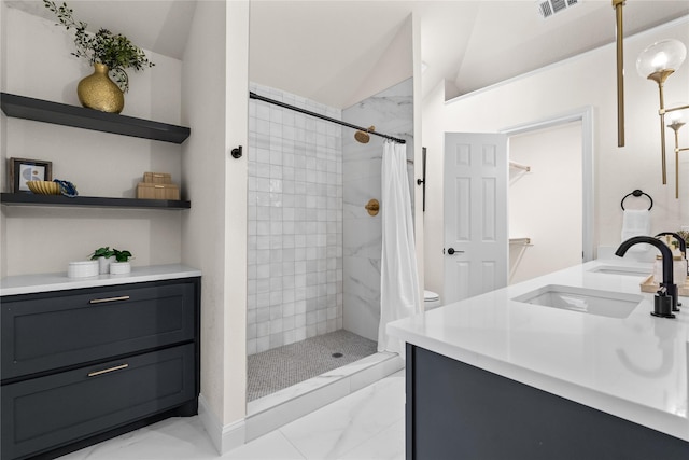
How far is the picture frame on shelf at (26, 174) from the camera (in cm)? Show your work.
Edge pixels: (7, 174), (52, 174)
Real size ≈ 24.3 cm
Apparent size = 52 - 7 = 45 px
Focal length ≈ 320 px
Depth = focal length × real size / apparent size = 320 × 24.3 / 45 = 172.8 cm
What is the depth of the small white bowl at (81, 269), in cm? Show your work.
Edge pixels: (67, 270), (99, 268)
Real size ≈ 16.5 cm
Apparent size = √((99 - 67)² + (270 - 268)²) = 32 px
Depth = focal length × real size / apparent size = 320 × 16.5 / 32 = 165.0 cm
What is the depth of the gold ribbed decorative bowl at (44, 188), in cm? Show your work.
Edge pixels: (27, 187), (60, 188)
Real size ≈ 17.3 cm
Apparent size = √((60 - 27)² + (188 - 187)²) = 33 px
Depth = focal length × real size / apparent size = 320 × 17.3 / 33 = 167.8 cm
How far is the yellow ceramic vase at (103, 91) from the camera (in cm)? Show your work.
Edge pixels: (101, 63), (101, 111)
Real size ≈ 27.5 cm
Apparent size = 111 - 63 = 48 px
Depth = focal length × real size / apparent size = 320 × 27.5 / 48 = 183.3 cm
